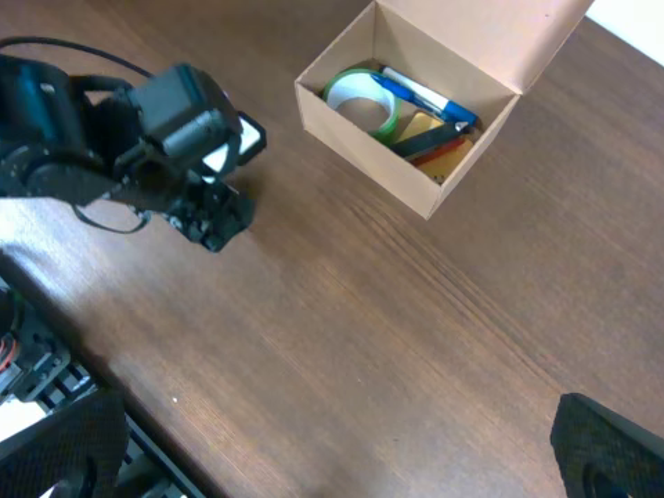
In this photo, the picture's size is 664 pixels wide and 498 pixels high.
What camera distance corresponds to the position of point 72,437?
7.7cm

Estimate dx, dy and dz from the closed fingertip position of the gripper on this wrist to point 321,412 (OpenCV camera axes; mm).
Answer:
(-13, 142, 389)

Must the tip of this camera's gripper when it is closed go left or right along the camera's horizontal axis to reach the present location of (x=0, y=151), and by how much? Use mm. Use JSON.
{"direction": "left", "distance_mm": 182}

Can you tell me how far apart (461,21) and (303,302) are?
34.4 centimetres

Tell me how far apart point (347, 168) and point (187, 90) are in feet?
0.894

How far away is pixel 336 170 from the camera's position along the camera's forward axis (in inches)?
21.69

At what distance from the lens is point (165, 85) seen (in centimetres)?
30.7

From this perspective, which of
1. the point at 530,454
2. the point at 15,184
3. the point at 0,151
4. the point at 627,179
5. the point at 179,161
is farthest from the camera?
the point at 627,179

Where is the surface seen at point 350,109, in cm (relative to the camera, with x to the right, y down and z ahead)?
(2.4, -17.6, 56.6)

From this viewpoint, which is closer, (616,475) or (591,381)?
(616,475)

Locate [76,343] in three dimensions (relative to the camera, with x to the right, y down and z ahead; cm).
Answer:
(-29.1, 10.8, 51.6)

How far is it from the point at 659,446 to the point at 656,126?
0.622m

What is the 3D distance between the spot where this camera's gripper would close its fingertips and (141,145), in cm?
26.9

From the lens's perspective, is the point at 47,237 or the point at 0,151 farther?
the point at 47,237

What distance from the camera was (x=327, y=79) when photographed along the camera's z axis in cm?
51.4

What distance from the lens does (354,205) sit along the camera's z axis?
0.539 meters

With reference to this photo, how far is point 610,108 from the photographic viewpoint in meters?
0.554

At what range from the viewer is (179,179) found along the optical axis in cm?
38.6

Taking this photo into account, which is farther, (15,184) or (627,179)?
(627,179)

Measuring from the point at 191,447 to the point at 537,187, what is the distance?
0.493 meters

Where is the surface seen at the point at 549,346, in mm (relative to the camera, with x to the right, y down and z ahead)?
(241, 108, 488)

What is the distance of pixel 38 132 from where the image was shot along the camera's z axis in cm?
25.8

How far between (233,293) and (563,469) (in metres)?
0.459

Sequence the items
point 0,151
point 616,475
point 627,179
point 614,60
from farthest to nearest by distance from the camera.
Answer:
1. point 614,60
2. point 627,179
3. point 0,151
4. point 616,475

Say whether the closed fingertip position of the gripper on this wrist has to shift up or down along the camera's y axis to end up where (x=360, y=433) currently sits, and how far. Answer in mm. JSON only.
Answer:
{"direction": "down", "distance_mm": 162}

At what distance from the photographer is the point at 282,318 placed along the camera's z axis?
0.510 metres

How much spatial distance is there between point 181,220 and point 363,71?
0.269 m
